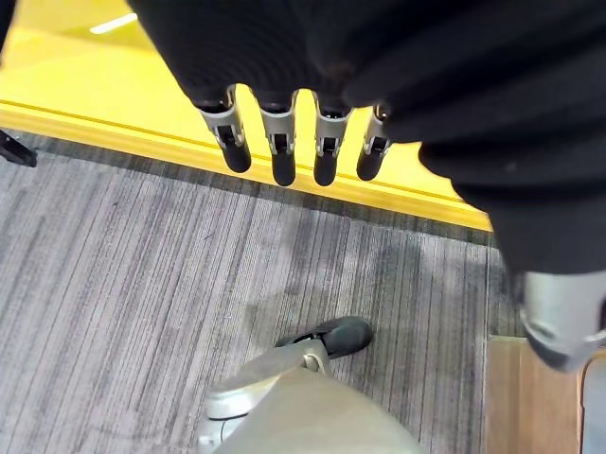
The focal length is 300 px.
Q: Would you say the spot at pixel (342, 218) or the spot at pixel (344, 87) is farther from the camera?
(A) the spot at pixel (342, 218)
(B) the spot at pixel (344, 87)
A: (A)
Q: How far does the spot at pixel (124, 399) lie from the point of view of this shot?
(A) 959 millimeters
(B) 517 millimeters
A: (B)
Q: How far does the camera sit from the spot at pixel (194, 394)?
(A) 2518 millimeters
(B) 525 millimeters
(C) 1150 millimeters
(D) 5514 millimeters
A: (B)
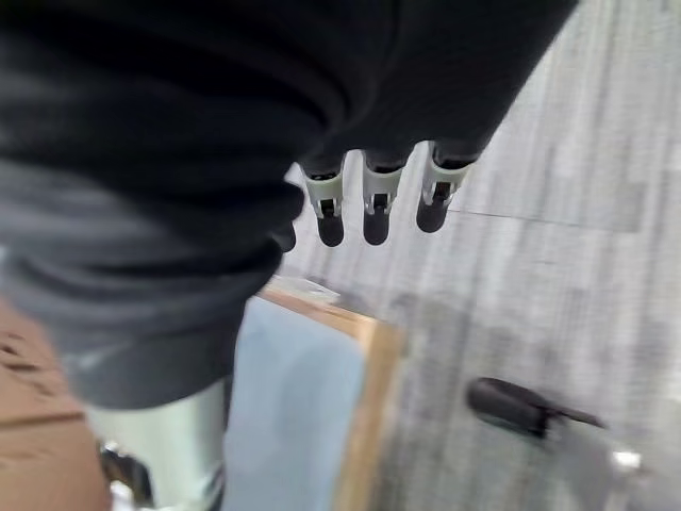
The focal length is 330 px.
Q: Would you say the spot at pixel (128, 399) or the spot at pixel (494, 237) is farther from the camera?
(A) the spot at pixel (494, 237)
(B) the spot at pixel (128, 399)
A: (A)
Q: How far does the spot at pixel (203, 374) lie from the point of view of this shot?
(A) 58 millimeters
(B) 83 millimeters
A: (B)
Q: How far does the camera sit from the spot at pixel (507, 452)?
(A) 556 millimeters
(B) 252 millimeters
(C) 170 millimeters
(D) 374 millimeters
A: (A)
